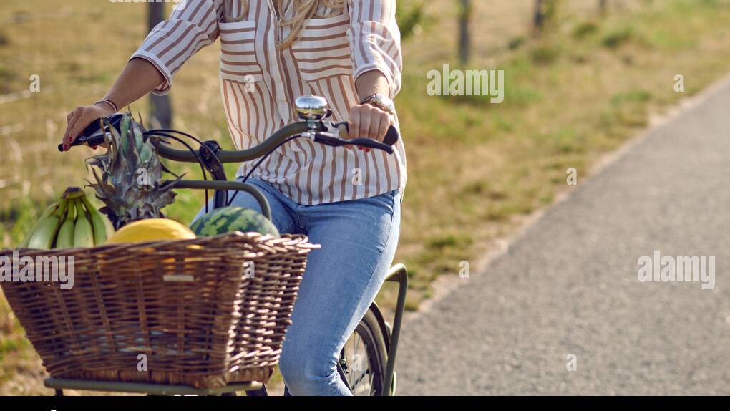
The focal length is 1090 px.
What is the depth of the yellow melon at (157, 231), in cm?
224.4
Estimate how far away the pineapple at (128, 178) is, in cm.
239.8
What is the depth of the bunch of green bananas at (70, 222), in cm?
229.1
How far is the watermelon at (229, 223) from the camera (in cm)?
238.3
